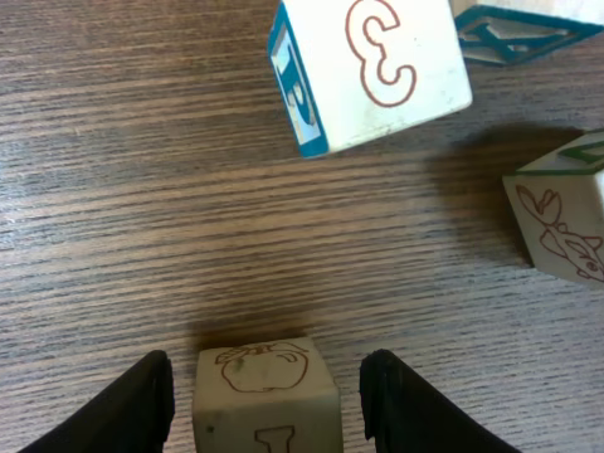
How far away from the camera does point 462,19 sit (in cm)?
8.4

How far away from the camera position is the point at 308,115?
8.5 centimetres

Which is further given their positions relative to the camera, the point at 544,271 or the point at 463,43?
the point at 544,271

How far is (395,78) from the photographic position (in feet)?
0.26

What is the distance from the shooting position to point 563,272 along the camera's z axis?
11.0 cm

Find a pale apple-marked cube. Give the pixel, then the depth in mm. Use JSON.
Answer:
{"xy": [266, 413], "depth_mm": 81}

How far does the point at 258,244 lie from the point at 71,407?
6.7 centimetres

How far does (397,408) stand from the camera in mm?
77

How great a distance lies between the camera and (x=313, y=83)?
0.08 meters

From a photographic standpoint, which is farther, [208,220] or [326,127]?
[208,220]

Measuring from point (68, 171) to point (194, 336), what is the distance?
5.4cm

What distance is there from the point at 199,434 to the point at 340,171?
0.233ft

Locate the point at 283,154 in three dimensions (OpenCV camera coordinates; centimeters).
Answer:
(-0.5, -1.9, 10.8)

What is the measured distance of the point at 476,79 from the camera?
4.52 inches

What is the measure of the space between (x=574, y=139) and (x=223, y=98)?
0.328 ft

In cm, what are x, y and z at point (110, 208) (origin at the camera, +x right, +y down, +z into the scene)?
(-4.9, -0.5, 10.2)

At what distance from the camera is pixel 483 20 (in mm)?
85
